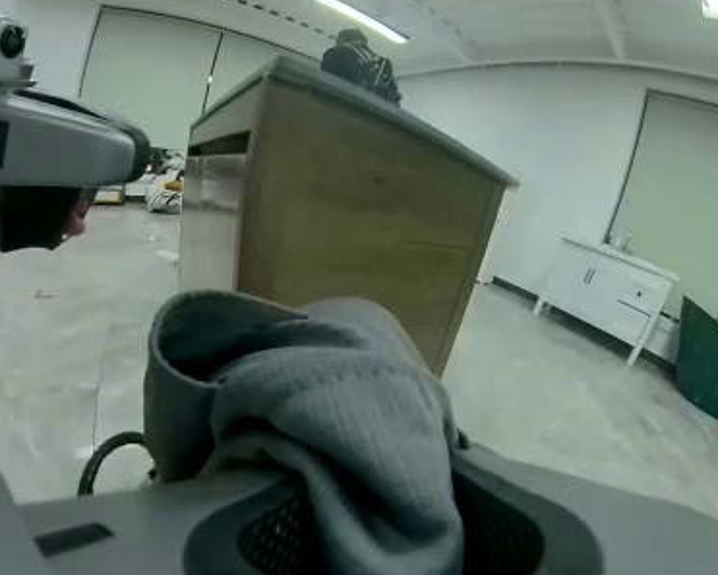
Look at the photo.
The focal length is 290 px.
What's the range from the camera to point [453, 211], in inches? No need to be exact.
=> 18 inches
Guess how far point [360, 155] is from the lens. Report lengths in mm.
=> 319 millimeters
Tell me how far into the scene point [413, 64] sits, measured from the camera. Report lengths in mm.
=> 4002 millimeters
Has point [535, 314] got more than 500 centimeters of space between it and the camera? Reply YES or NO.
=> NO
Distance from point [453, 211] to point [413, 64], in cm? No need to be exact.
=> 495 centimeters
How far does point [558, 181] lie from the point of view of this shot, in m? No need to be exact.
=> 2.61 meters
